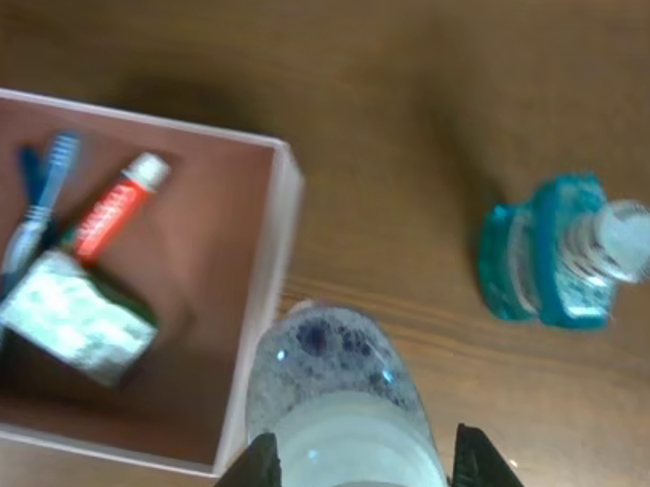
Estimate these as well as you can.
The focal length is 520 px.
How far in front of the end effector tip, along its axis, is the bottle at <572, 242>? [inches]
5.2

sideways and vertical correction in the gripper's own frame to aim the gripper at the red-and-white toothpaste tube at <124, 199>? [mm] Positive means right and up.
(-157, -32)

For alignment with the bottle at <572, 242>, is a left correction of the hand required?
nope

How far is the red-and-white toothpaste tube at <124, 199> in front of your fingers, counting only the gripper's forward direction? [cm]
27.7

